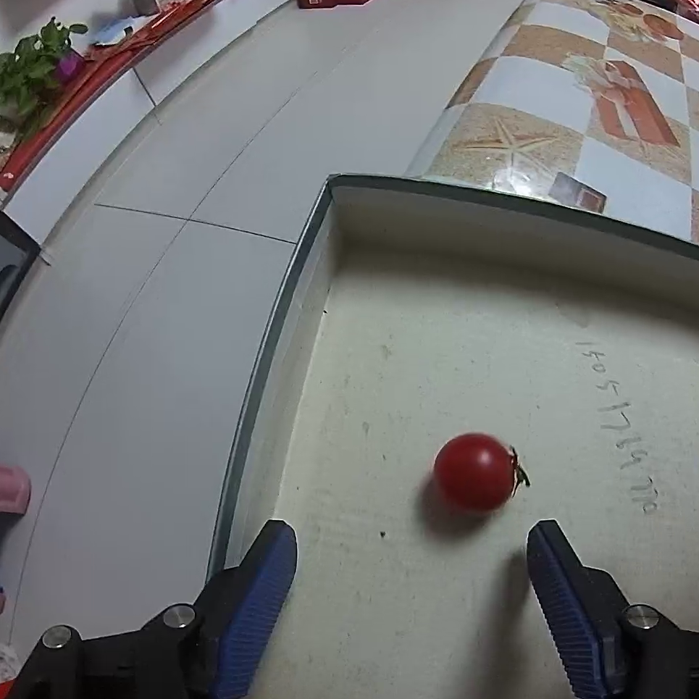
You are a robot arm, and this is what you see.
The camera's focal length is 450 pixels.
Sliding the tomato @ column 474, row 472 over to the box @ column 553, row 367 would move it in the image in this vertical direction: up.
the way the tomato @ column 474, row 472 has to move sideways to be horizontally centred in the shot: left.
